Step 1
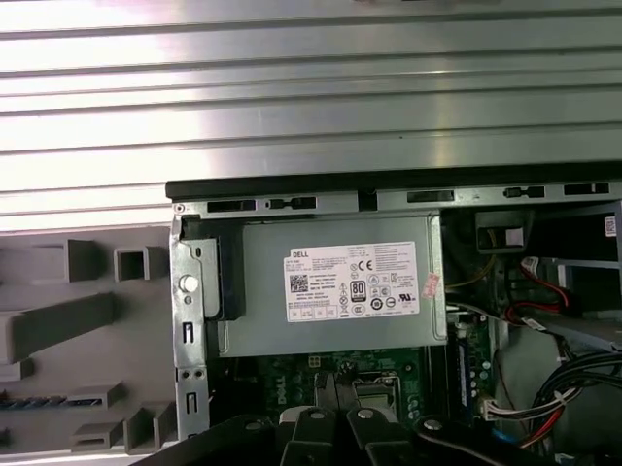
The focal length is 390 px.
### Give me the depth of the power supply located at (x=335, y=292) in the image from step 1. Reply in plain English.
0.223 m or so.

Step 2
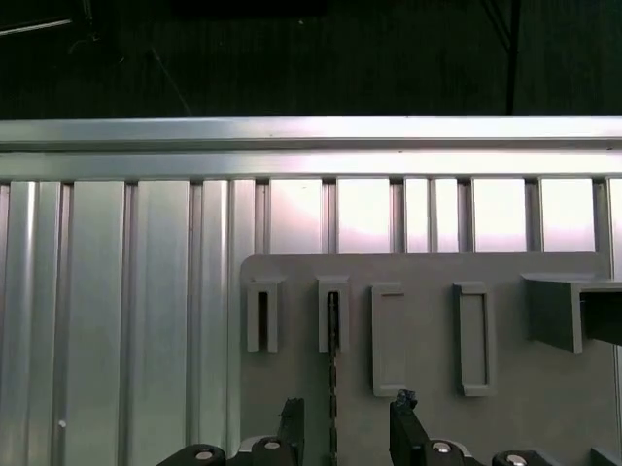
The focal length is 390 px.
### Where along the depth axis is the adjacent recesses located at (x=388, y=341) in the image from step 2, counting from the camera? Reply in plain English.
Its depth is about 0.207 m.

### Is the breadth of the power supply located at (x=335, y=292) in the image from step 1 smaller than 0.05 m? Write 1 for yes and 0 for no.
0

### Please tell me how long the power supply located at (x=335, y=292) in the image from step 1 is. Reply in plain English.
Roughly 0.107 m at its longest.

